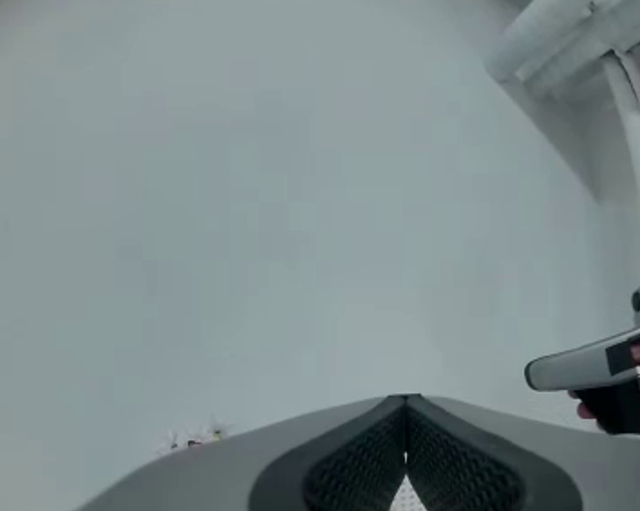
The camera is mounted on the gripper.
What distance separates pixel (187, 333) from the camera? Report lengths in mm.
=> 550mm.
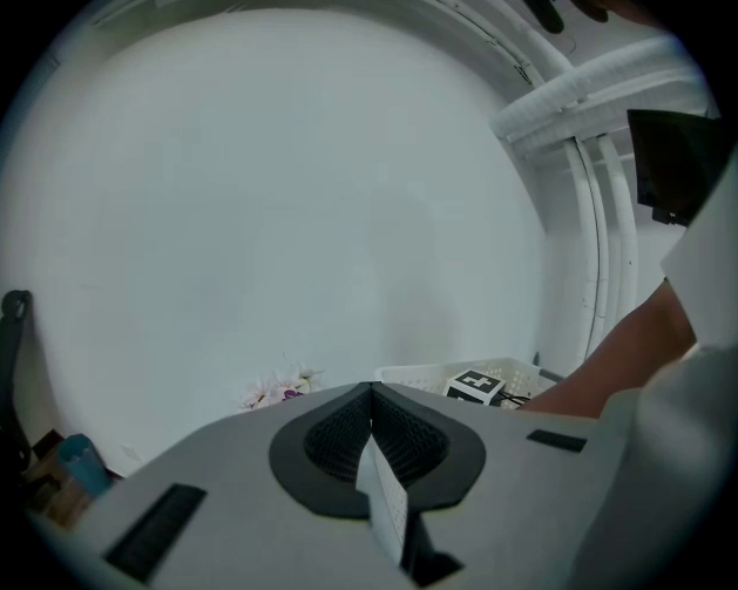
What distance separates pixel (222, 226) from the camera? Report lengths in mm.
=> 296mm.
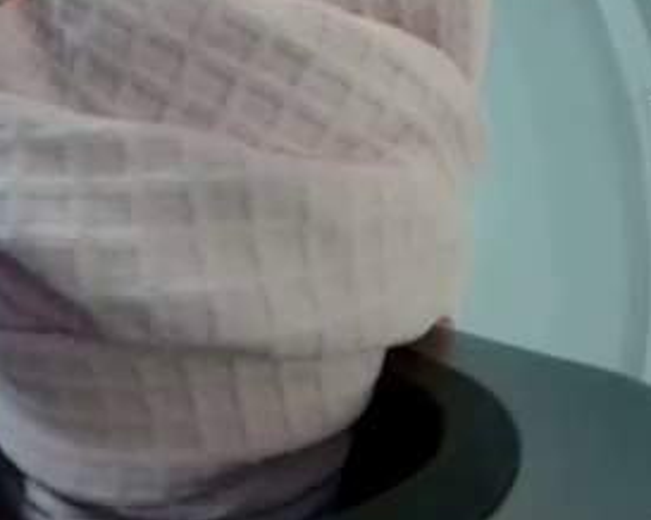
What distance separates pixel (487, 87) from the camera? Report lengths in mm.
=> 1177mm.
